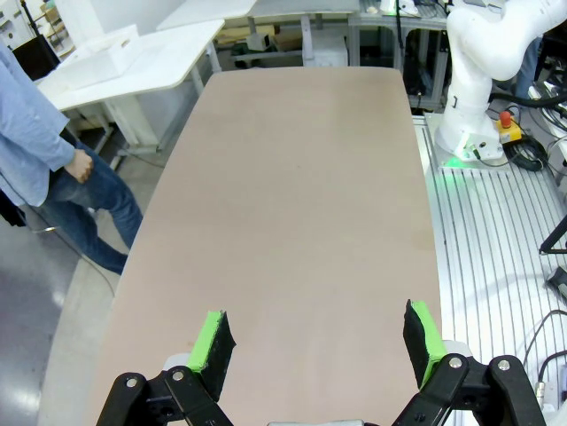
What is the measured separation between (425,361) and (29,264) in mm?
2502

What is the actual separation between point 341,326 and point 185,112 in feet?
7.826

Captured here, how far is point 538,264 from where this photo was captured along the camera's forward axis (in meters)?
0.610

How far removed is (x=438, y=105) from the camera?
6.592ft

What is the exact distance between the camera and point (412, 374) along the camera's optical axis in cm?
42.3

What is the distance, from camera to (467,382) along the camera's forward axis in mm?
80

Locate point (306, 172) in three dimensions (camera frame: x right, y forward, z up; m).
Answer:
(0.046, 0.677, 0.099)

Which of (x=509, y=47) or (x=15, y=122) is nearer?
(x=509, y=47)

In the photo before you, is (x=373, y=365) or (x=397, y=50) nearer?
(x=373, y=365)

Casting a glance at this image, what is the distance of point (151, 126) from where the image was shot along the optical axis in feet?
6.786

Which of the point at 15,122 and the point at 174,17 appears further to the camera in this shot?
the point at 174,17

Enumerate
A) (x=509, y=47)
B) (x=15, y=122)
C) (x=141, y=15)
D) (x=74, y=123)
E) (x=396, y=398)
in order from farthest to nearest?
(x=74, y=123) → (x=141, y=15) → (x=15, y=122) → (x=509, y=47) → (x=396, y=398)

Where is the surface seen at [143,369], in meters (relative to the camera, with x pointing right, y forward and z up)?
(-0.243, 0.475, -0.257)

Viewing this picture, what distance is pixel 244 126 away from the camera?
795 mm

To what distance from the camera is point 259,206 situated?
25.25 inches

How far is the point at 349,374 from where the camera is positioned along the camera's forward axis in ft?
1.441

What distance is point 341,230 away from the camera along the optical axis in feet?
1.924

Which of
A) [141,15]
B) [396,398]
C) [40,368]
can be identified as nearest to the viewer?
[396,398]

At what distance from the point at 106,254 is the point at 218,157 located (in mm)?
909

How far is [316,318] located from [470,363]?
1.398ft

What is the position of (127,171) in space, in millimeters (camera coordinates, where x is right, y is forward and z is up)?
(-1156, 2156, 351)

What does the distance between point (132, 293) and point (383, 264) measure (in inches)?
18.45

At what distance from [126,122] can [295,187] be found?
6.243 ft
